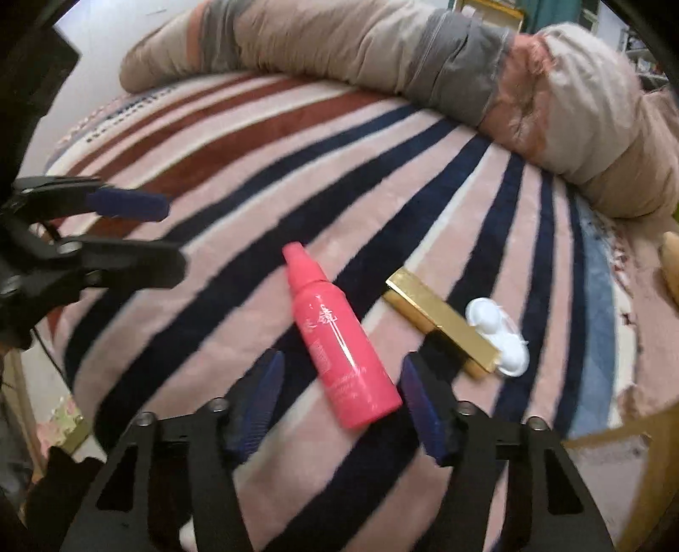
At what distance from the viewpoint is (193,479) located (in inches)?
1.71

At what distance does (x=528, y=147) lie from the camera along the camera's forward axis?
31.7 cm

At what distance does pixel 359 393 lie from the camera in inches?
4.53

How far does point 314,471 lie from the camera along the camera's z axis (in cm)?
11.3

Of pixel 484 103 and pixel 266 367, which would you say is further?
pixel 484 103

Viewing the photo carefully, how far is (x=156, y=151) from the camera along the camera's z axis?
250 millimetres

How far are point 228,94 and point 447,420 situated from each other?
56.4cm

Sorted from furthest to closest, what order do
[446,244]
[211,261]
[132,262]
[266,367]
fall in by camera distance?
1. [446,244]
2. [211,261]
3. [266,367]
4. [132,262]

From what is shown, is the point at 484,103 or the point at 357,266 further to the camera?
the point at 484,103

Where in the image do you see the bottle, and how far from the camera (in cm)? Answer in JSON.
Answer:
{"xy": [340, 340], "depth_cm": 12.8}

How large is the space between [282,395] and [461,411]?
9.6 cm

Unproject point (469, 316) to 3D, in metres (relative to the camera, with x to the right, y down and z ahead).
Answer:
(0.089, 0.018, 0.161)

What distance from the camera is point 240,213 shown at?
201 mm

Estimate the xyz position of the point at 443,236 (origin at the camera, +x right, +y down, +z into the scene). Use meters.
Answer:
(0.090, -0.046, 0.209)

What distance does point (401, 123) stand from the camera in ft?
1.100

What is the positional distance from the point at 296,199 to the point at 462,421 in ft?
0.667

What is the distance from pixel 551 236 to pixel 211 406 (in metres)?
0.360

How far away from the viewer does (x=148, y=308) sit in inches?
5.91
